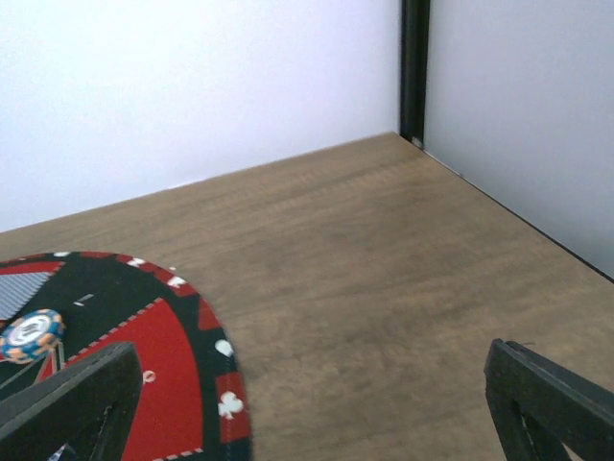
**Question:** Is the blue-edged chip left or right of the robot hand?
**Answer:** Left

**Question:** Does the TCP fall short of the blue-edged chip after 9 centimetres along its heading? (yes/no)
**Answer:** Yes

